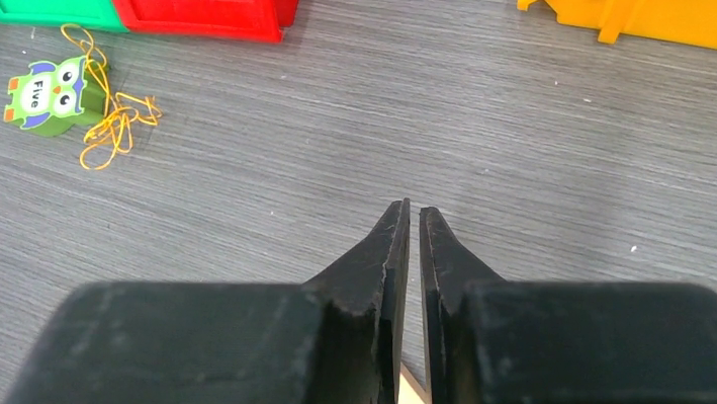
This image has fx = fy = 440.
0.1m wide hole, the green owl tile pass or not Yes
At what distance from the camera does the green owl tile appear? 0.32m
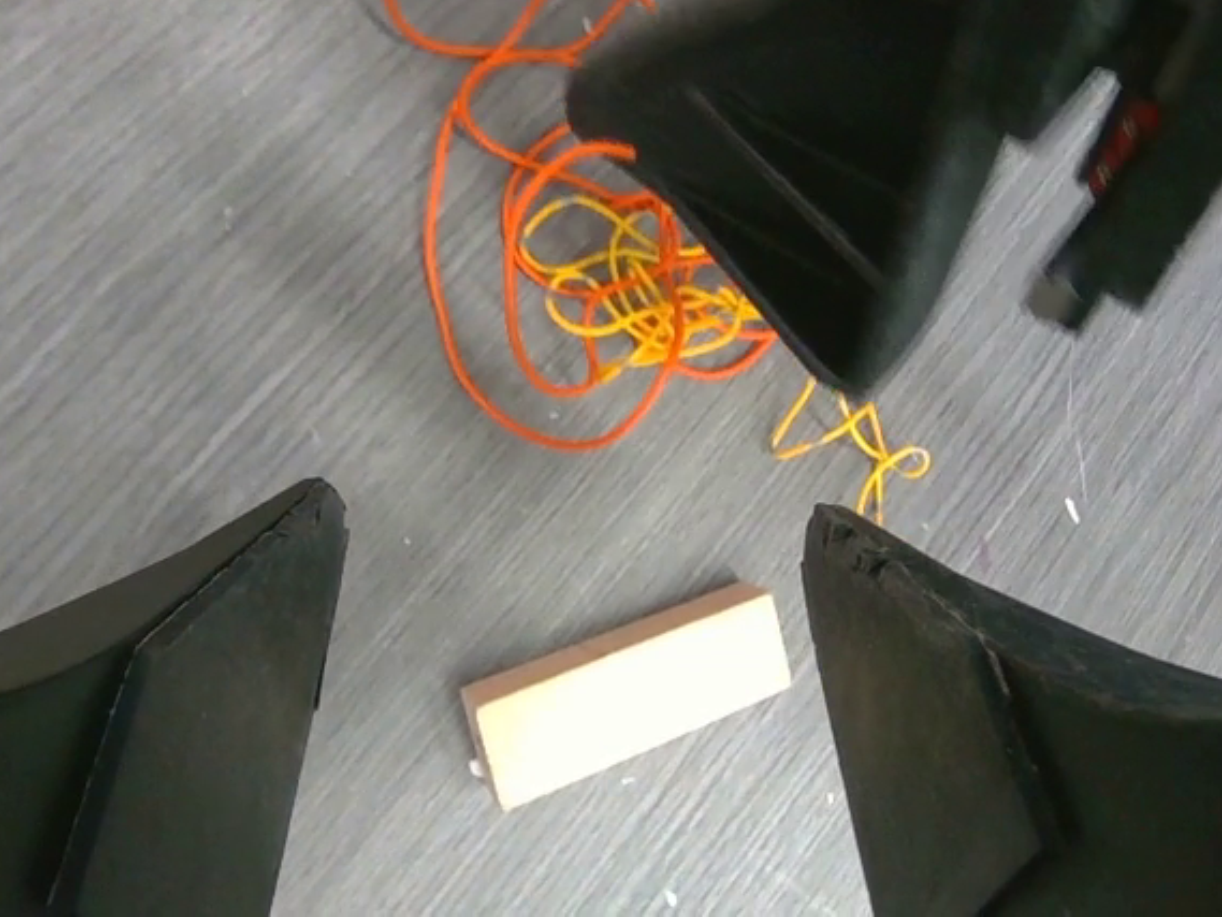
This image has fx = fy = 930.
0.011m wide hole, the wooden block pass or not No
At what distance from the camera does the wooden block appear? 0.20m
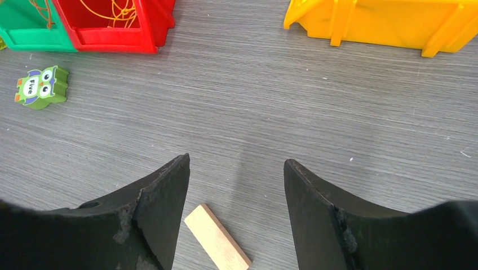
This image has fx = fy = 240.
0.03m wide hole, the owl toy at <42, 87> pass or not No
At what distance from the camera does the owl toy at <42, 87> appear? 0.33m
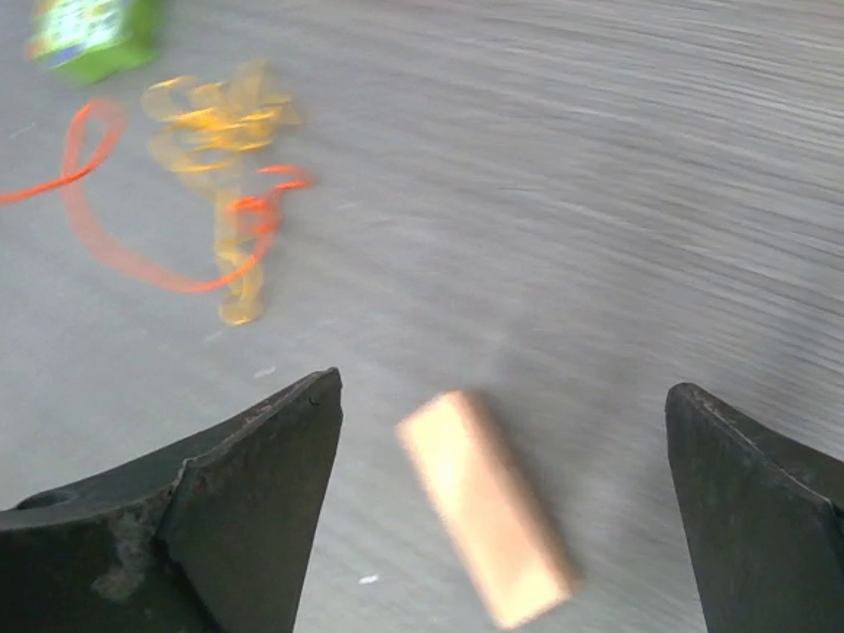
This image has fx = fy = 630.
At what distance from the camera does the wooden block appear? 0.20m
